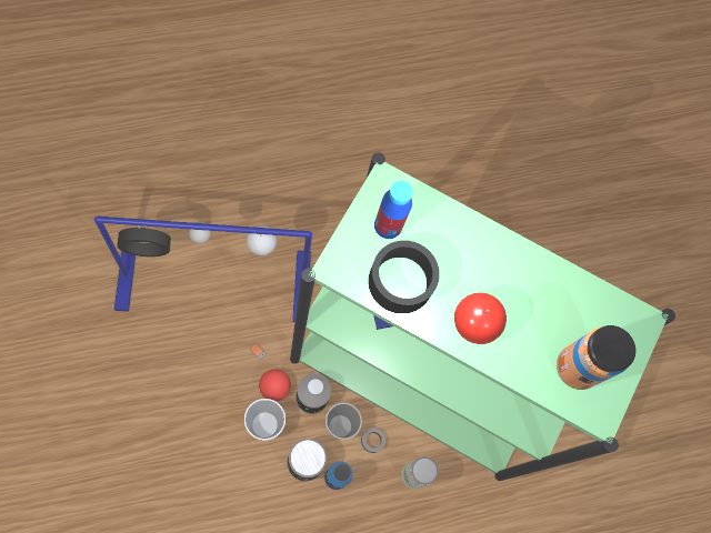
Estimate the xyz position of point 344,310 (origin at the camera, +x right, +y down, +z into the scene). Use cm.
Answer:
(-1.9, 7.8, 154.4)

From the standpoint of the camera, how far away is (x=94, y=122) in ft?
6.36

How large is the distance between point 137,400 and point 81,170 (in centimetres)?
53.3

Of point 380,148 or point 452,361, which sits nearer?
point 452,361

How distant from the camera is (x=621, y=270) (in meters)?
1.96

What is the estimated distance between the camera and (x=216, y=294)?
6.056ft

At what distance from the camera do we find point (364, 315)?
1544 millimetres

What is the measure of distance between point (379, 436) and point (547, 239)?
1.932 feet

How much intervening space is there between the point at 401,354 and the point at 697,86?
1.12 m

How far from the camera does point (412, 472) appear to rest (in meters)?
1.64

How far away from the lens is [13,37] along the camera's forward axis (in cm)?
198.5

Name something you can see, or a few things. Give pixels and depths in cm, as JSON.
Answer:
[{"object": "can", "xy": [419, 472], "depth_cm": 164.3}, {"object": "jar", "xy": [596, 358], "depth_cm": 111.3}, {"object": "bottle", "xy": [313, 393], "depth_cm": 166.6}]

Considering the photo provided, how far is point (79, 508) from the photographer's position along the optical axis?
5.535 ft

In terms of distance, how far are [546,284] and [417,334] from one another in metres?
0.21

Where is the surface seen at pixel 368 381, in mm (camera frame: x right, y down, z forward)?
(27, 240, 1807)

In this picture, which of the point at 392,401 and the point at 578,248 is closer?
the point at 392,401

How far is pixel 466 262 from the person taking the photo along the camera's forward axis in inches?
50.38

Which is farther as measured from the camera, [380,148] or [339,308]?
[380,148]
